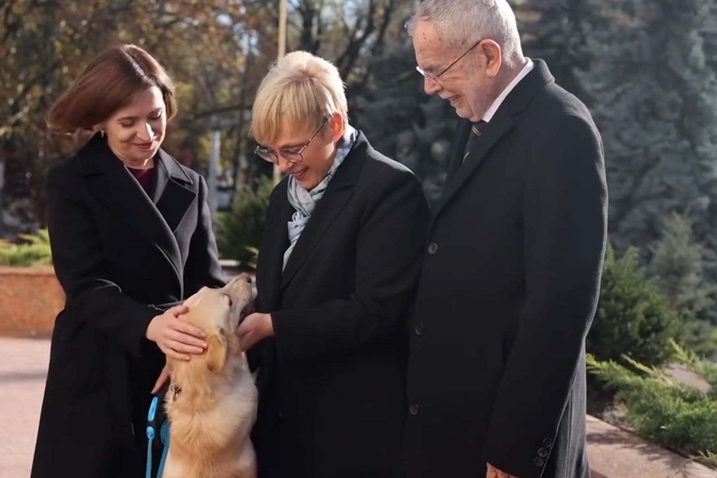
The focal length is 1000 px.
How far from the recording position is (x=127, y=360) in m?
3.40

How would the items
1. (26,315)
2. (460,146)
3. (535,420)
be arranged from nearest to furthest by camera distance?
1. (535,420)
2. (460,146)
3. (26,315)

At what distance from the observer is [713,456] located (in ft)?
17.3

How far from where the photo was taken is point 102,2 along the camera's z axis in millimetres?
23016

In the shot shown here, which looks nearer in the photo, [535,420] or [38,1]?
[535,420]

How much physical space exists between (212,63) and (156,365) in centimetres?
2834

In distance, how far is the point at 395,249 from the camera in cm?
307

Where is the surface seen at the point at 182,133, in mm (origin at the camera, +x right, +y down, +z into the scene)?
(-6535, -3895, 37125)

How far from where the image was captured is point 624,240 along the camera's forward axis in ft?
52.7

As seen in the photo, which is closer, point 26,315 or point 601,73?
point 26,315

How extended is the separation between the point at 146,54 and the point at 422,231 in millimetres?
1193

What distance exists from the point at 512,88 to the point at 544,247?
0.52 m

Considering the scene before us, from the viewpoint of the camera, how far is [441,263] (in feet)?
9.32

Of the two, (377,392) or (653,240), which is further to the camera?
(653,240)

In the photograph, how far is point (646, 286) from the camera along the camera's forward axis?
8.78m

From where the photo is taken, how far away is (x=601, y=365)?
6766 millimetres

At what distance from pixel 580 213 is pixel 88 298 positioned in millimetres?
1669

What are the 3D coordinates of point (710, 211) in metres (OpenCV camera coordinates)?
(5.73, -0.44, 16.33)

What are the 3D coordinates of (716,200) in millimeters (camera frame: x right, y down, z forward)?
(5781, -626, 16188)

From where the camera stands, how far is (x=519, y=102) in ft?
9.00

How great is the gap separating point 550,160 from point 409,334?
2.73 feet

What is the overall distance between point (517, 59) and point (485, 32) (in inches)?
5.3

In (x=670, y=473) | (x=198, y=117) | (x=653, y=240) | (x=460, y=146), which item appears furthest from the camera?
(x=198, y=117)
